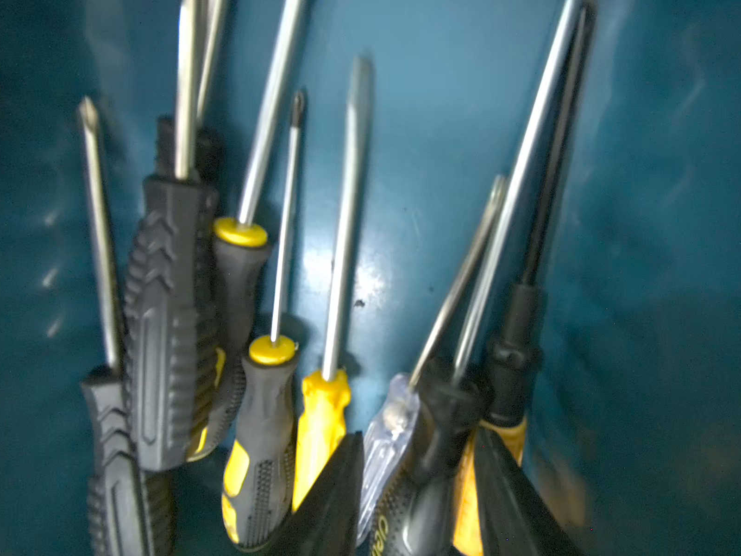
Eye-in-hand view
Query: need to line up on the orange handle at pixel (464, 505), how much each way
[inches] A rough figure will do. Reply in plain English.
Result: 1 in to the right and 1 in down, roughly.
Query: Which is closer to the gripper's jaws: the yellow handle at pixel (321, 423), or the black-handled screwdriver at pixel (432, 462)? Reply in plain English.
Result: The nearer one: the black-handled screwdriver.
Query: Camera distance of the orange handle at pixel (464, 505) in inches? A rough figure will do. Reply in plain English.
Result: It's roughly 4 in from the lens.
